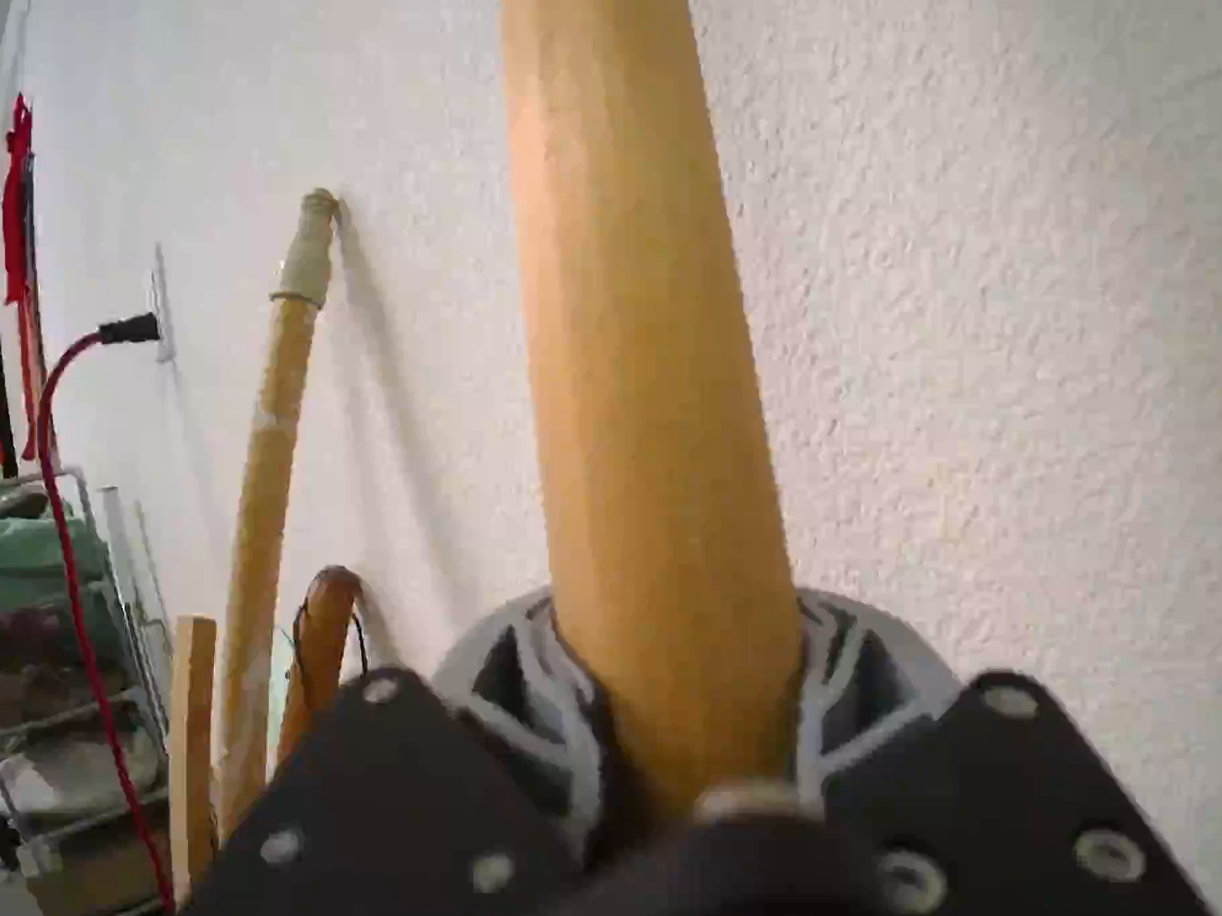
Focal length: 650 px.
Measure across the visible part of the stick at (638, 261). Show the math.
Real size ~ 3.1 cm
Opposite edges: (520, 282), (732, 246)
Size in the image = sqrt((732 - 520)**2 + (282 - 246)**2) = 215 px
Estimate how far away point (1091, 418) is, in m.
0.175
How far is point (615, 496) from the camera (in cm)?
8.0
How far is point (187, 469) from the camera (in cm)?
61.8
